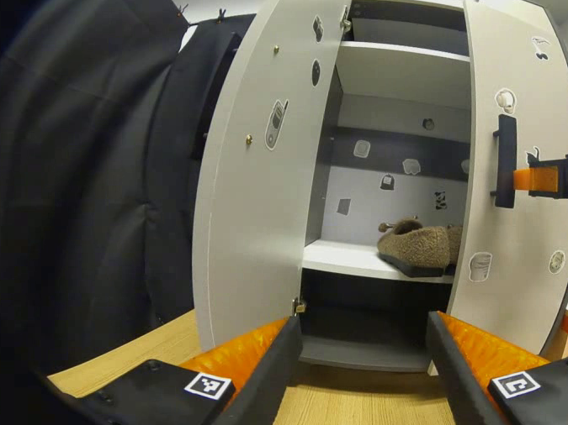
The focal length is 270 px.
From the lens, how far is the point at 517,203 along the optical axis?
0.952 ft

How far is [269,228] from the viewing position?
27.7cm

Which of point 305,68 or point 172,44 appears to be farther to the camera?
point 172,44

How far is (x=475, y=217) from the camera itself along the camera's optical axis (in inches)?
12.43

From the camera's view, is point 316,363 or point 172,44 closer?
point 316,363

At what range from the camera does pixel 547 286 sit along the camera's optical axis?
27.5 centimetres

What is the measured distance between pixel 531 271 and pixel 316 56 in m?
0.507

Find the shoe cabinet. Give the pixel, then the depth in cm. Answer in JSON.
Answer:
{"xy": [407, 143], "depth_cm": 62.0}

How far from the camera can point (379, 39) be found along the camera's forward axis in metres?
0.558

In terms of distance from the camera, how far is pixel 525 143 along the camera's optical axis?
0.925 feet

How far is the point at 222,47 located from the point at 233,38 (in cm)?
7.2

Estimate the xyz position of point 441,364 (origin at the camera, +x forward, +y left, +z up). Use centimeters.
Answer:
(9.4, -6.8, -8.7)

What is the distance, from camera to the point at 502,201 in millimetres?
271

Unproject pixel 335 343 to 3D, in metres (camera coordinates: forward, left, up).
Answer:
(0.510, -0.089, -0.323)

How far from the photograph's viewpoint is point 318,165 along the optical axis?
0.519 meters

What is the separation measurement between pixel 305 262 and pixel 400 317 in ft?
1.371

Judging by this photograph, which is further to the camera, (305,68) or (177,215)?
(177,215)

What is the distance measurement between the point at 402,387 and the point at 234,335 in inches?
19.70
